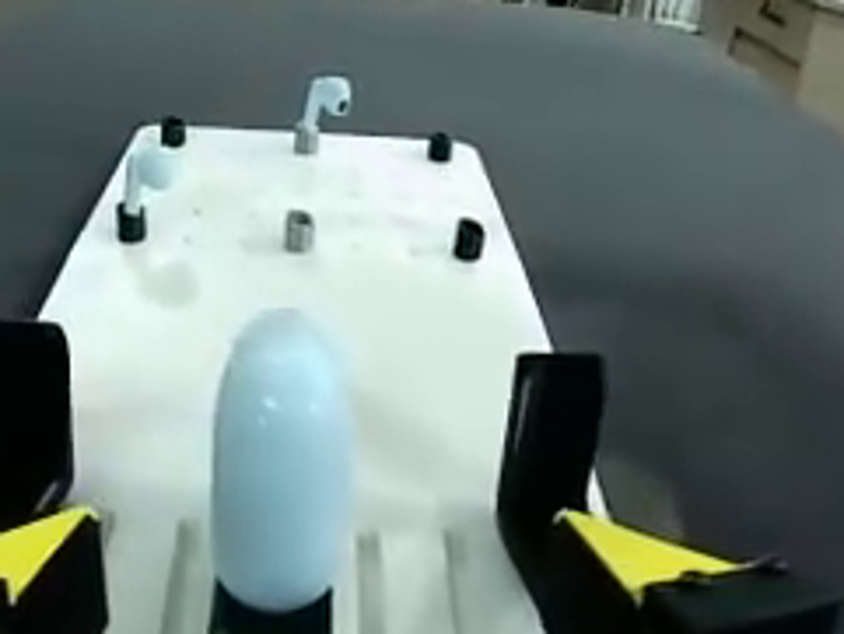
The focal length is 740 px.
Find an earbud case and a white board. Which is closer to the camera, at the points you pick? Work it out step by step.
Earbud case: pixel (278, 457), depth ≈ 11.1 cm
White board: pixel (390, 264), depth ≈ 25.5 cm
Comparison: 11.1 < 25.5
Closer: earbud case
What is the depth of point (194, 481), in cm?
16.7
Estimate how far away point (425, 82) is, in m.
0.446
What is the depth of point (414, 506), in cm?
16.4
